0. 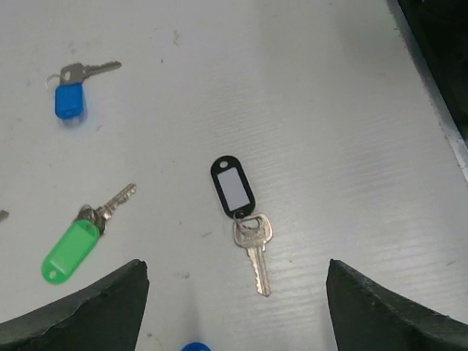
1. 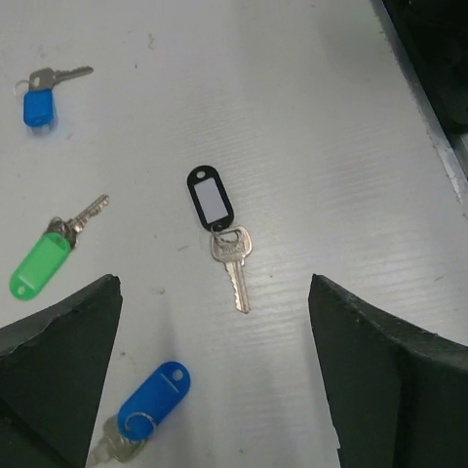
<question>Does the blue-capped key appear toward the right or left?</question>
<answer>Left.</answer>
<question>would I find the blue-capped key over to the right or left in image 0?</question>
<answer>Left.</answer>
